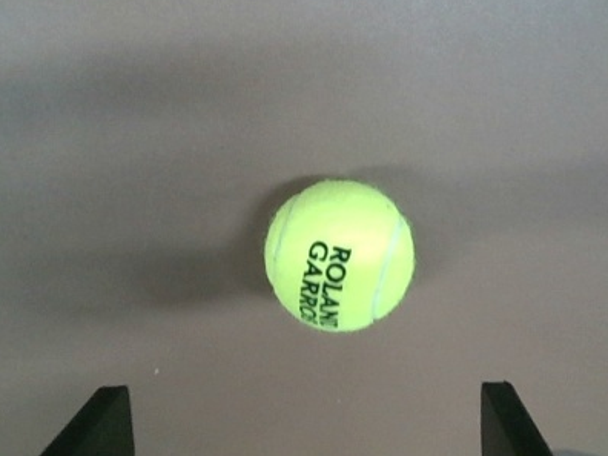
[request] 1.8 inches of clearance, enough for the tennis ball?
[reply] No
